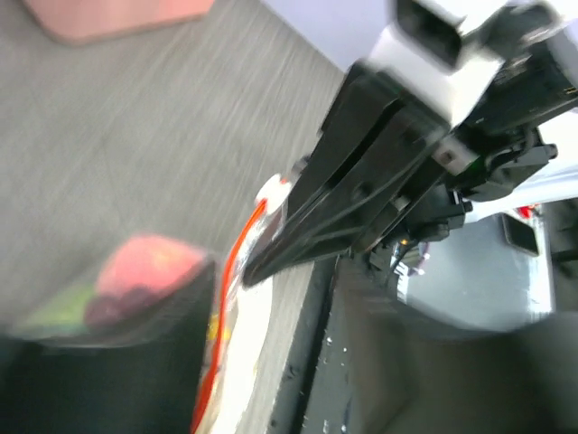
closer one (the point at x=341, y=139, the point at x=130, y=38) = The point at x=341, y=139.
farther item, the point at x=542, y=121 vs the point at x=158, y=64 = The point at x=158, y=64.
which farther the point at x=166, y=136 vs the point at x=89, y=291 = The point at x=166, y=136.
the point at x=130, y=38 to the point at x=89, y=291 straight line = 29.2 centimeters.
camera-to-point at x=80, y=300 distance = 30.6 centimeters.
